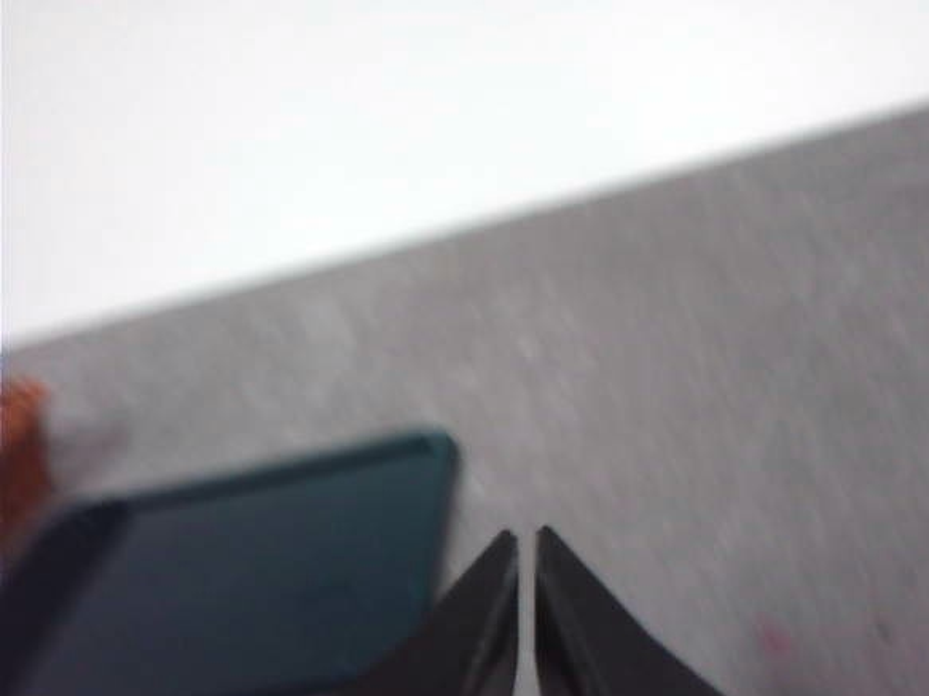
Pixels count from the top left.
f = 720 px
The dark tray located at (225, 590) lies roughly 284 millimetres from the fingertips.
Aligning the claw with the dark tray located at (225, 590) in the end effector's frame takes 147 millimetres left and 153 millimetres down.
